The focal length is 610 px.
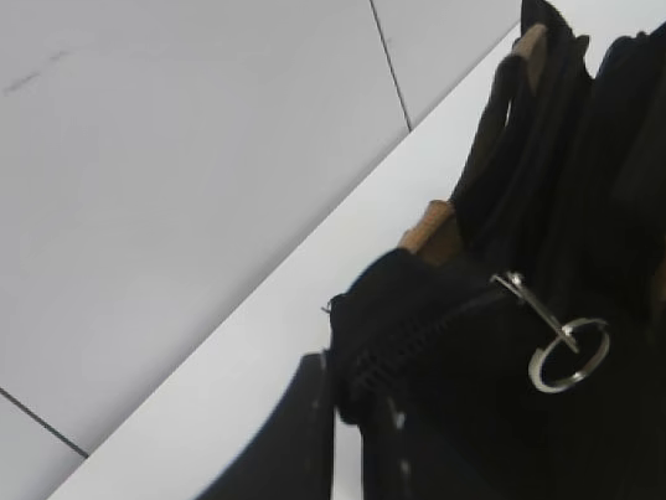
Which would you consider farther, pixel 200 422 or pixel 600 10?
pixel 600 10

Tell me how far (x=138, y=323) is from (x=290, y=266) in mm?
122

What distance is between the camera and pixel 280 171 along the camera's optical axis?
486 millimetres

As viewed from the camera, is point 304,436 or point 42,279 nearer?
point 304,436

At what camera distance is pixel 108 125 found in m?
0.377

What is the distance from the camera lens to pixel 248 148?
456 mm

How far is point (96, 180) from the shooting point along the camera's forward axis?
0.385 metres

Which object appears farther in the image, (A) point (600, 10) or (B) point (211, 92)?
(A) point (600, 10)

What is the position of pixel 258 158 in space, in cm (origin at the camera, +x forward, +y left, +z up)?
(46.6, 5.7, 7.1)

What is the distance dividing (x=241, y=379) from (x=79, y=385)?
112 mm

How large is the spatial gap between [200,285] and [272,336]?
73mm

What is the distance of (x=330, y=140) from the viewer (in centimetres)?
51.1

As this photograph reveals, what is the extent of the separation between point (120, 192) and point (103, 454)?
7.16 inches

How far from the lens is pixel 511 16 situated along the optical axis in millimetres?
619

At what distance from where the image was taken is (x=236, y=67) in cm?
42.4

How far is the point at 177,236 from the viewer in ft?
1.450

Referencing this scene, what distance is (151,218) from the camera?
1.387ft

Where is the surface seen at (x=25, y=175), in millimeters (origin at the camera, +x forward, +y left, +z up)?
(354, 177, 43)

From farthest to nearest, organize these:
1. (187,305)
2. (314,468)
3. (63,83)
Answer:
(187,305) → (63,83) → (314,468)

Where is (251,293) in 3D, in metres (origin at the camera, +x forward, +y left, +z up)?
(0.508, 0.068, -0.036)

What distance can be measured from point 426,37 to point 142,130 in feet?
0.919

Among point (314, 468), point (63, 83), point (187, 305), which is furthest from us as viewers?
point (187, 305)

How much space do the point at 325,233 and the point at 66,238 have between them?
198mm
